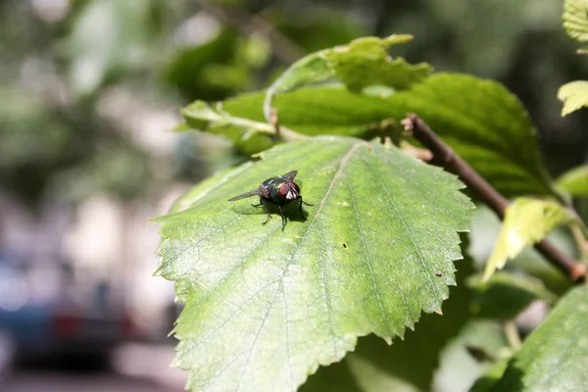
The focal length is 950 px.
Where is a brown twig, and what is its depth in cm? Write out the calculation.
Position in the image: (484, 190)
Opposite edges: (404, 120), (584, 280)
Span in the image = √((584 − 404)² + (280 − 120)²) = 241 px
Real span ≈ 3.4 cm
Depth = focal length × real span / span in the image = 950 × 3.4 / 241 = 13.4 cm
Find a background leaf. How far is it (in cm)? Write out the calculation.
Position in the image: (443, 111)
Opposite edges: (225, 102), (537, 146)
Span in the image = √((537 − 225)² + (146 − 102)²) = 315 px
Real span ≈ 4.7 cm
Depth = focal length × real span / span in the image = 950 × 4.7 / 315 = 14.2 cm
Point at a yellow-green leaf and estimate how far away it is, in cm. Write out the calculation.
Position in the image: (524, 228)
Opposite edges: (484, 271), (557, 203)
Span in the image = √((557 − 484)² + (271 − 203)²) = 100 px
Real span ≈ 1.3 cm
Depth = focal length × real span / span in the image = 950 × 1.3 / 100 = 12.3 cm
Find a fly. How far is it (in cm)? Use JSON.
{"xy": [276, 194], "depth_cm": 11.4}
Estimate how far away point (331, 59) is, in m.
0.130
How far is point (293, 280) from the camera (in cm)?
10.7
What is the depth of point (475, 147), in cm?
14.6
